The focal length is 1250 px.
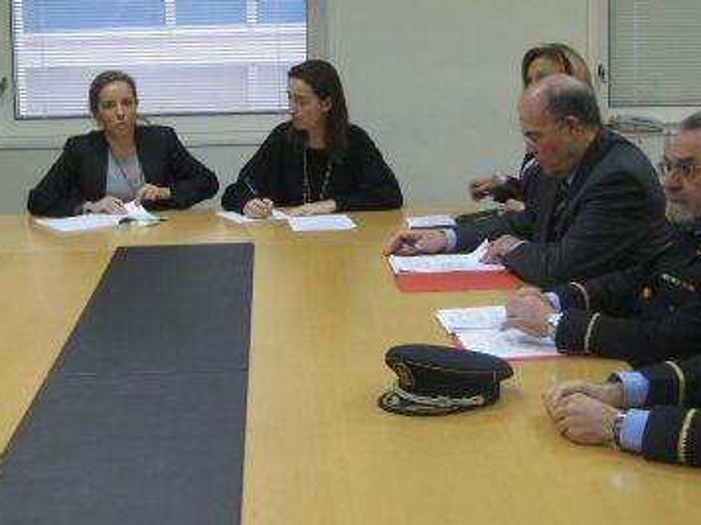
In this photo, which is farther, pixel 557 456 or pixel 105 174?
pixel 105 174

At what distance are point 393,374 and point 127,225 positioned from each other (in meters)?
2.06

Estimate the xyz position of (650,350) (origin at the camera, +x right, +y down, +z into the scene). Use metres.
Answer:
(0.61, 0.18, 2.59)

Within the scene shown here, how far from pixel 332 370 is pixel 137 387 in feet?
1.31

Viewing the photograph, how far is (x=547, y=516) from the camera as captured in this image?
183 centimetres

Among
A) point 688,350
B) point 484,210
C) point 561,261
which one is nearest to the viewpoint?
point 688,350

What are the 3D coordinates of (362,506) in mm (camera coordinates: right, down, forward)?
(17, 362, 1887)

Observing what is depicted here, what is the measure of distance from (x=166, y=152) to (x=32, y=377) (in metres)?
2.37

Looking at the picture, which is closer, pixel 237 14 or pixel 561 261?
pixel 561 261

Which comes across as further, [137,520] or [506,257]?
[506,257]

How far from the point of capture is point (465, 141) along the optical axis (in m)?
5.98

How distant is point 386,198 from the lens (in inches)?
185

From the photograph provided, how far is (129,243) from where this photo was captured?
4.05m

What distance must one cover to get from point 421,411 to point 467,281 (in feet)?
3.64

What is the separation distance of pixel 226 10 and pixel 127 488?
438 cm

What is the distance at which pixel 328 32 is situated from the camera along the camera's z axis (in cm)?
587

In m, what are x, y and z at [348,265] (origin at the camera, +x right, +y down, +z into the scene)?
(-0.01, 0.01, 3.63)

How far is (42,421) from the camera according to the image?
7.59 ft

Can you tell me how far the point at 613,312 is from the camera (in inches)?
122

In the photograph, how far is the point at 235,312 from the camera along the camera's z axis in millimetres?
3098

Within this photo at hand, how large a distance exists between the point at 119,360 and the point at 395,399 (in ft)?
2.25

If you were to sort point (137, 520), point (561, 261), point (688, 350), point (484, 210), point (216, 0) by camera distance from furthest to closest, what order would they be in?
point (216, 0) → point (484, 210) → point (561, 261) → point (688, 350) → point (137, 520)

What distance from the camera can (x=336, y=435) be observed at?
7.22ft
